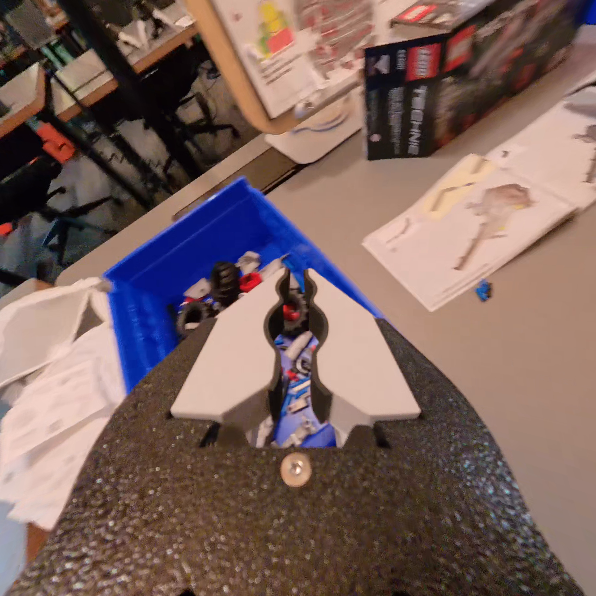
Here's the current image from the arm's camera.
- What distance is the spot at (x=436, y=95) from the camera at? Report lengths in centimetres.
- 30.5 centimetres.
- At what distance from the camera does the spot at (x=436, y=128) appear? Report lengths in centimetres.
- Roughly 34.1 centimetres from the viewpoint.
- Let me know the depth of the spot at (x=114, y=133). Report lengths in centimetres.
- Depth: 115.9 centimetres.
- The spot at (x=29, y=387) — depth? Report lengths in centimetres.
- 30.0 centimetres.
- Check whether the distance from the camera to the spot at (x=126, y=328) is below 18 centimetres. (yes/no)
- no
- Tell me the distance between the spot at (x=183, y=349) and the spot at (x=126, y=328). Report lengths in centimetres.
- I get 23.9 centimetres.
